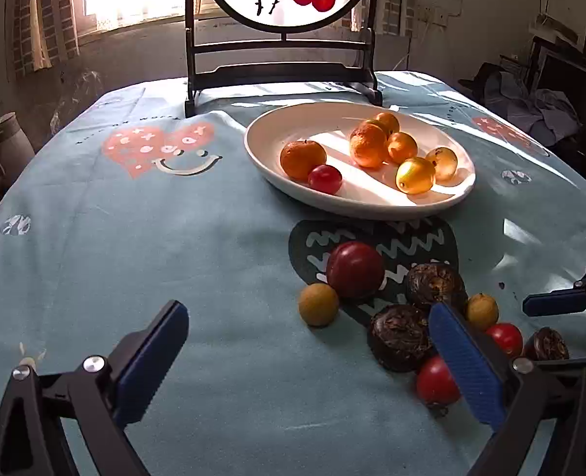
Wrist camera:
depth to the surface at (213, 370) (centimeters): 16
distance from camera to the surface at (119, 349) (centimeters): 8
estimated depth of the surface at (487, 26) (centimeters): 97
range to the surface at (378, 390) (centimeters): 15
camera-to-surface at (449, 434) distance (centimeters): 13
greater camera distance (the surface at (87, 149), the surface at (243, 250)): surface at (87, 149)
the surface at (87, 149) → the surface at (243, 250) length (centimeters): 29
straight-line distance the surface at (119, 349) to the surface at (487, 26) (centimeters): 173
